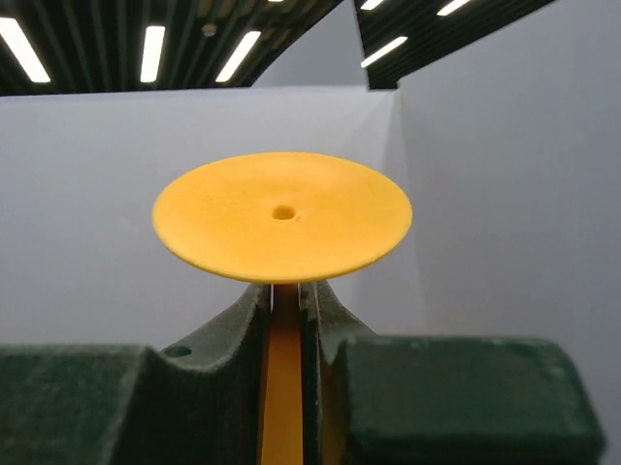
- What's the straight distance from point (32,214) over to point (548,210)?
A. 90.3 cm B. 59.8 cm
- A.
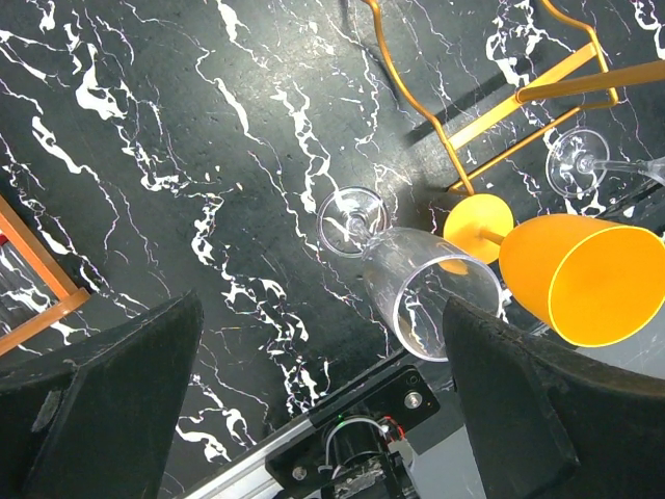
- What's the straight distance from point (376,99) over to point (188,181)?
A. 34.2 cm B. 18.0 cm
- B.
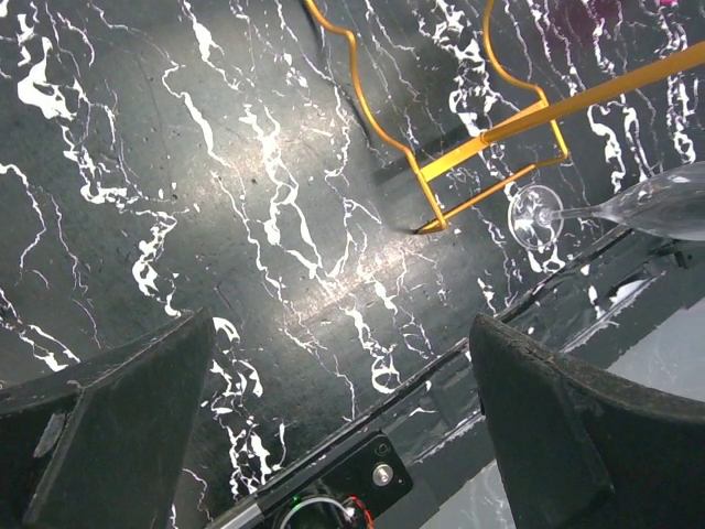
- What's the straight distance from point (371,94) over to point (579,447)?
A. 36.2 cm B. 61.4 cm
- A.
